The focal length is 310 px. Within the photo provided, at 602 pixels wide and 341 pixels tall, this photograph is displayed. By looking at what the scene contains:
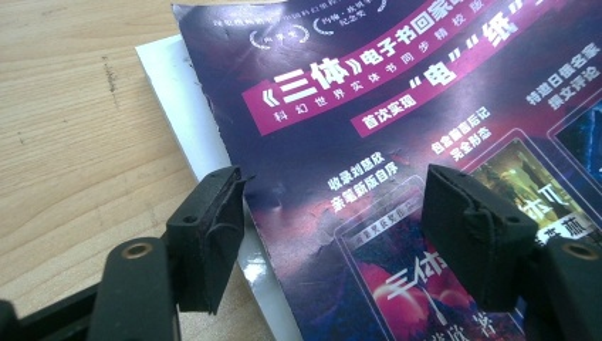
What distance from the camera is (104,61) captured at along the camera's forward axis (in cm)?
16.9

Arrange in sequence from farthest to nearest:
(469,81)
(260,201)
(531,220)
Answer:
(469,81), (260,201), (531,220)

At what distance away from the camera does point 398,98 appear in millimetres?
140

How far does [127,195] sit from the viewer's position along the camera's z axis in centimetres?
13.1

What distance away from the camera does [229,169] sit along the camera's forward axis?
0.095 meters

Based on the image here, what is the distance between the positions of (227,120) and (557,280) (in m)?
0.105

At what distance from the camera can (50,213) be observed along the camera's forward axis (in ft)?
0.407

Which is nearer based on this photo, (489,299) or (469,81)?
(489,299)

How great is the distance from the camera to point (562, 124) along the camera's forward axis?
0.128 m

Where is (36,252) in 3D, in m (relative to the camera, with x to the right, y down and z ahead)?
(-0.101, 0.031, 0.116)

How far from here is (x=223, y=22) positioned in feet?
0.465

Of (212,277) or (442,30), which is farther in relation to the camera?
(442,30)

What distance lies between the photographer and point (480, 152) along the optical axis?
0.127 meters

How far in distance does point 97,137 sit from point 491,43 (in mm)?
190

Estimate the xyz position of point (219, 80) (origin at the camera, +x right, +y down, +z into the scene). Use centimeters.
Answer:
(-3.3, -3.7, 12.5)

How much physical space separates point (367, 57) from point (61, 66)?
16.2cm

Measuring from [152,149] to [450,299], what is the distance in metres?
0.135
